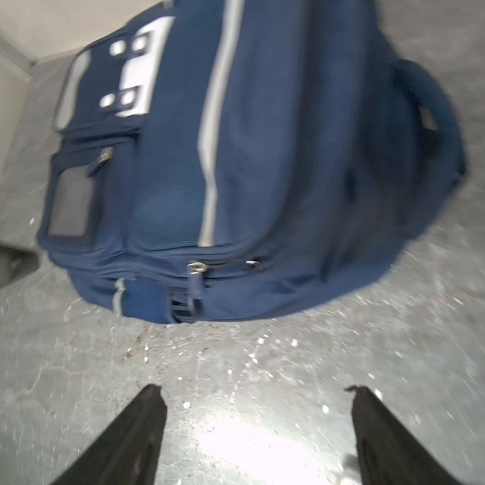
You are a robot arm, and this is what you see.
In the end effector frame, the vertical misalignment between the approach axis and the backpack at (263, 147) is 60 millimeters up.
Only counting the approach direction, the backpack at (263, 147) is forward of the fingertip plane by 126 millimeters.
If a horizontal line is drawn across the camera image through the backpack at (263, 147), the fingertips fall below it.
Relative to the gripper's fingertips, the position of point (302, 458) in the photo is lower.
